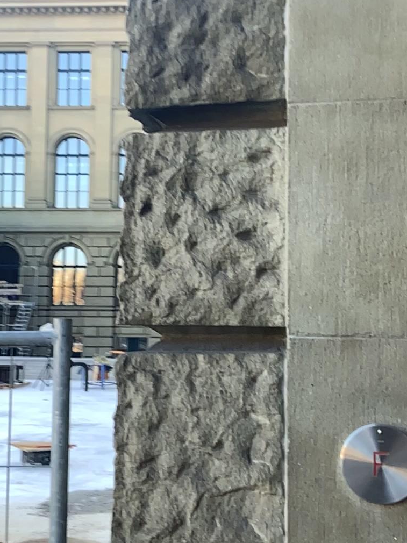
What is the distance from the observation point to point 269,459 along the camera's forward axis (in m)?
1.86

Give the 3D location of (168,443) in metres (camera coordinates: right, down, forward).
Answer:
(-0.08, 0.38, 1.90)

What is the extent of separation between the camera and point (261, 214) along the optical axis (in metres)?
1.90

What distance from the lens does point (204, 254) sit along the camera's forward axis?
1.92 metres

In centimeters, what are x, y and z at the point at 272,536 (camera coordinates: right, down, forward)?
(15, 57, 186)

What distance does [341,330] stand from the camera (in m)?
1.80

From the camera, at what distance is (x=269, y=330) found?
189 cm

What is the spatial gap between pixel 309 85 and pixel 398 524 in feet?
3.08

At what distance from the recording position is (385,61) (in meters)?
1.82

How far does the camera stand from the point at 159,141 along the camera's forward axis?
197cm

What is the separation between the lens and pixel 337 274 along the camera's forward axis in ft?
5.93

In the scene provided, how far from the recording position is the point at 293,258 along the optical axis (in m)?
1.83

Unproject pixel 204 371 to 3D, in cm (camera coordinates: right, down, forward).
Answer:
(0, 22, 190)
